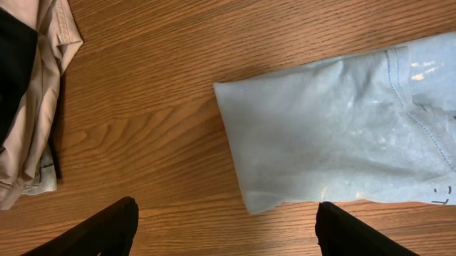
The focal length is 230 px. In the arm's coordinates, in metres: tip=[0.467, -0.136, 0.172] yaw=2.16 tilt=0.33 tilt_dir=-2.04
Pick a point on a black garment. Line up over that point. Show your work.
Black garment: at (18, 35)
Spot straight below the gripper: (254, 133)
Error right in the image: about -0.237 m
Error up in the image: about 0.102 m
Image right, in the arm's axes = (cos(yaw), sin(yaw)) = (cos(2.16), sin(2.16)) = (-0.556, 0.831)
Image up, in the arm's axes = (-sin(yaw), cos(yaw)) = (-0.831, -0.556)
Move = error right * image right + error up * image up = -0.237 * (-0.556, 0.831) + 0.102 * (-0.831, -0.556) = (0.047, -0.254) m
Target = tip + move = (0.467, -0.136) + (0.047, -0.254) = (0.514, -0.390) m
Length of the move = sqrt(0.047^2 + (-0.254)^2) = 0.258 m
Lined up before the move (within 0.02 m)? 0.258 >= 0.02, so no
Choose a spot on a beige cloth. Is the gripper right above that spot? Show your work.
Beige cloth: at (45, 14)
Spot straight below the gripper: (254, 133)
Error right in the image: about -0.238 m
Error up in the image: about 0.132 m
Image right, in the arm's axes = (cos(yaw), sin(yaw)) = (cos(2.16), sin(2.16)) = (-0.556, 0.831)
Image up, in the arm's axes = (-sin(yaw), cos(yaw)) = (-0.831, -0.556)
Move = error right * image right + error up * image up = -0.238 * (-0.556, 0.831) + 0.132 * (-0.831, -0.556) = (0.023, -0.271) m
Target = tip + move = (0.467, -0.136) + (0.023, -0.271) = (0.490, -0.407) m
Length of the move = sqrt(0.023^2 + (-0.271)^2) = 0.272 m
Lined up (within 0.02 m)? 0.272 >= 0.02, so no
